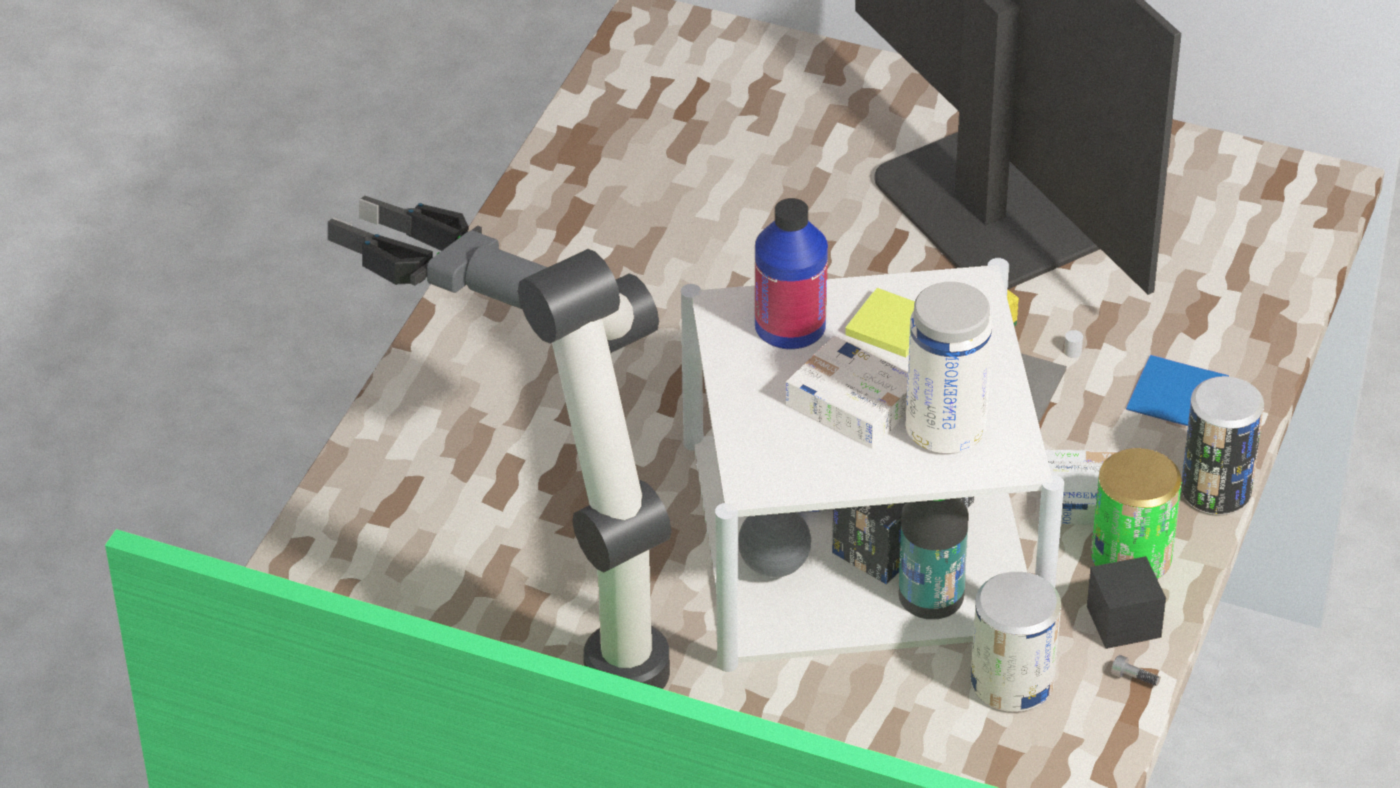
- Okay, the surface at (160, 46) versus the jar seen at (948, 367): which one's closer to the camera?
- the jar seen at (948, 367)
- What's the range from the camera to the block seen at (1126, 602)?
- 3.23 m
- So how far away from us is the surface at (781, 608) in this picture?
- 3.29 m
- Say which is more distant from the camera: the can seen at (1136, 509) or the surface at (1350, 698).
- the surface at (1350, 698)
- How far does the camera sit from the bottle seen at (791, 278)?
- 3.19 m
